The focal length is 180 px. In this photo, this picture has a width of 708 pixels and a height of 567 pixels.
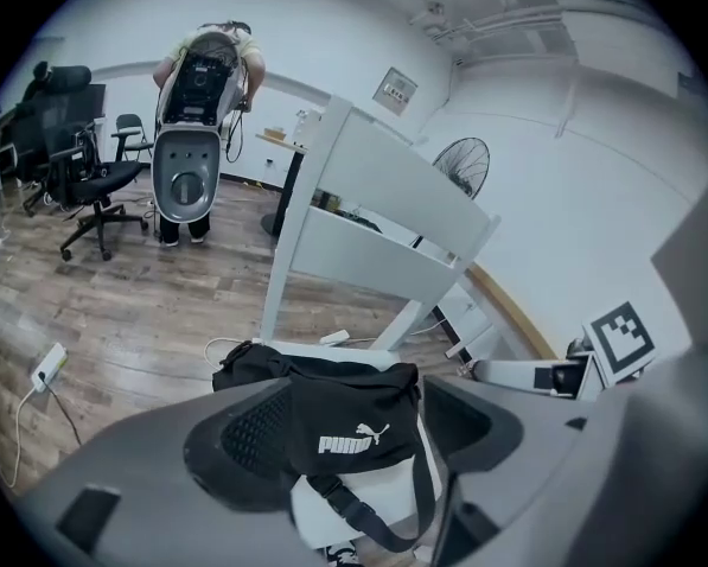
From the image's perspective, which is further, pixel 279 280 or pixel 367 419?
pixel 279 280

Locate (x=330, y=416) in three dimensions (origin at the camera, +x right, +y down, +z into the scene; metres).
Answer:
(-0.031, 0.168, 0.193)

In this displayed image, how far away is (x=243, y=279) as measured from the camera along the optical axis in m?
1.033

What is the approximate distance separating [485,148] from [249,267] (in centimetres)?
192.3

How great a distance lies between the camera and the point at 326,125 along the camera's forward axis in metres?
0.166

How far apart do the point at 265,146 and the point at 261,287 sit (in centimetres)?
223.8

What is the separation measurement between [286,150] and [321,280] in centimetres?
211.6

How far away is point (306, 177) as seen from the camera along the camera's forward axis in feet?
0.659

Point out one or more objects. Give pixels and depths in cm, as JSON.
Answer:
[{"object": "white chair", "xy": [371, 210], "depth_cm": 24.8}, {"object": "black bag", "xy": [337, 416], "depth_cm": 19.5}]

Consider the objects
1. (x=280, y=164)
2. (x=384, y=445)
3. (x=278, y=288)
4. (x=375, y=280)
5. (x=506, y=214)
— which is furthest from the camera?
(x=280, y=164)

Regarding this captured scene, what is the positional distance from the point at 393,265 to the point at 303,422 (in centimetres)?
28.0

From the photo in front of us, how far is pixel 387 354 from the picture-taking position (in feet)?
1.606

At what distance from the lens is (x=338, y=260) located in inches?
11.39

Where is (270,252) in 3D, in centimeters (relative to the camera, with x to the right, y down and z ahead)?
(-65.8, -25.2, 134.9)

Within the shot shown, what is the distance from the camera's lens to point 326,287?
130.7 centimetres

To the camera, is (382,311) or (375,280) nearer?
(375,280)

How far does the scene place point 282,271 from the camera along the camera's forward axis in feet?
0.899

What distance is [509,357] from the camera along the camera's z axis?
3.390 feet
